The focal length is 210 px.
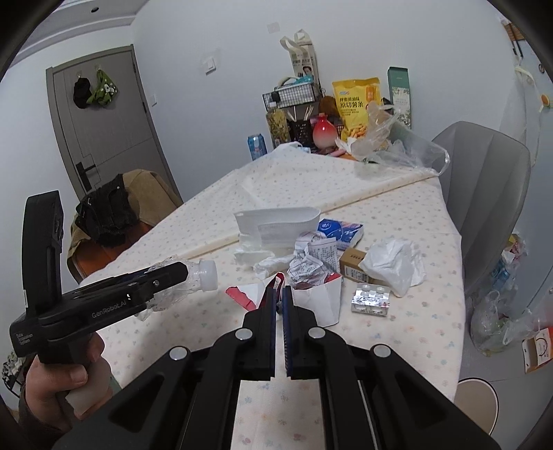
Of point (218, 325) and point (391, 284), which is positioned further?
point (218, 325)

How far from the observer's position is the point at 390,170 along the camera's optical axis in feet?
1.616

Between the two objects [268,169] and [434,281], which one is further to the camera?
[268,169]

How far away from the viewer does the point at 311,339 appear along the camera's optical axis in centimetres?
7.6

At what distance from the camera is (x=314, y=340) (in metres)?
0.075

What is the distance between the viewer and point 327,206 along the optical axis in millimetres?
395

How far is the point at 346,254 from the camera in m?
0.252

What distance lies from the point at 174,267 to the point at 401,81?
1.009 meters

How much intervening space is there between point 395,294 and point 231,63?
1.349 m

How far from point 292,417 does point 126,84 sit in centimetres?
216.6

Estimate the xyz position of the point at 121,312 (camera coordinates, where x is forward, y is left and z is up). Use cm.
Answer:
(10.2, 9.8, -4.7)

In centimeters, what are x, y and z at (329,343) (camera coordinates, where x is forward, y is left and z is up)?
(7.2, -2.0, -4.0)

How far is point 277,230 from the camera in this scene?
24.1 centimetres

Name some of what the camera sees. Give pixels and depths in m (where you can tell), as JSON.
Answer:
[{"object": "blister pack", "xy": [370, 301], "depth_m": 0.201}, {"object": "grey chair", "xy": [483, 193]}, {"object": "can", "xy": [257, 145], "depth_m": 0.750}, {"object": "blue packet", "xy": [339, 231], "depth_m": 0.305}, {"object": "yellow snack bag", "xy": [356, 104], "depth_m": 0.641}, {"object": "clear plastic bag", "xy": [397, 148]}]

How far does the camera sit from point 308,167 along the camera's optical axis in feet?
1.853

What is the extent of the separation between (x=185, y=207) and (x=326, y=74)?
0.881 metres

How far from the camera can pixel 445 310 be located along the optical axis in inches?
7.01

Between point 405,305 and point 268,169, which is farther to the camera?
point 268,169
